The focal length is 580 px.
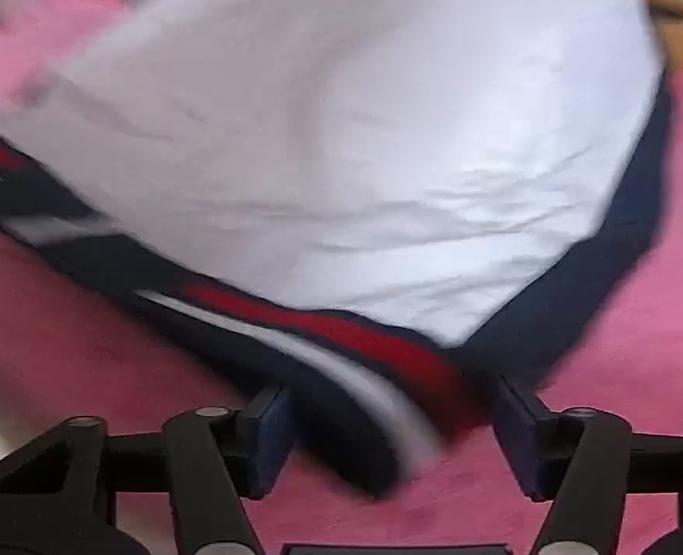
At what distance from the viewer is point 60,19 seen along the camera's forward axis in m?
0.70

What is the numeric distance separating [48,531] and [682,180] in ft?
1.35

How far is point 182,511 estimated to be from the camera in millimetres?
68

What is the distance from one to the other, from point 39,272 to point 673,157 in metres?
0.42

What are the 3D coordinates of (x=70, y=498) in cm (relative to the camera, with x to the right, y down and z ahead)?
(-3.6, 2.9, 6.8)

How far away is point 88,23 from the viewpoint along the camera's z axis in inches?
26.04

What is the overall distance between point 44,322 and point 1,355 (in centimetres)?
2.7

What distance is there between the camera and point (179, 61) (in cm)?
26.1

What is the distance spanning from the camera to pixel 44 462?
0.08m

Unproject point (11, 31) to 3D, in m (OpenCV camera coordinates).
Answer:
(-0.466, -0.330, 0.670)

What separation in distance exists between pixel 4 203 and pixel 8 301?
5.4cm

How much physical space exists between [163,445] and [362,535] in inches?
4.36

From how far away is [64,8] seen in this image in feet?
2.43

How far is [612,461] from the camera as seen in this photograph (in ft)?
0.25

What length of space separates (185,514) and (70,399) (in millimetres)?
173

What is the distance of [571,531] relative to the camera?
6.2 cm

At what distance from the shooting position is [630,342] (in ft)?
0.78

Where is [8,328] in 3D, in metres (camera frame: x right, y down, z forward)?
(-0.157, 0.025, 0.245)
